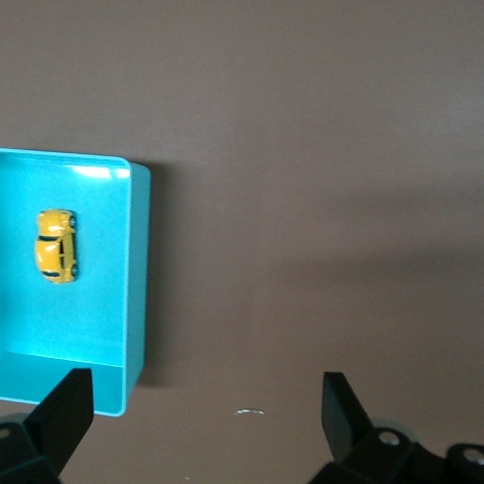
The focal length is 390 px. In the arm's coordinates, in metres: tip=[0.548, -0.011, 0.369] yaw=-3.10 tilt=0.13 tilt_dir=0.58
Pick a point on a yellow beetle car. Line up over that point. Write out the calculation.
Yellow beetle car: pixel (55, 261)
Spot straight below the gripper: (255, 249)
Gap right in the image ≈ -0.271 m
Gap up in the image ≈ -0.012 m
Image right, in the arm's axes = (cos(yaw), sin(yaw)) = (cos(-3.10), sin(-3.10)) = (-0.999, -0.042)
Image up, in the arm's axes = (-sin(yaw), cos(yaw)) = (0.042, -0.999)
Move = gap right × image right + gap up × image up = -0.271 × (-0.999, -0.042) + (-0.012) × (0.042, -0.999) = (0.270, 0.023) m
Goal = tip + move = (0.548, -0.011) + (0.270, 0.023) = (0.818, 0.012) m
Distance to move = √(0.270² + 0.023²) = 0.271 m
Lined up already (within 0.02 m)? 0.271 ≥ 0.02, so no
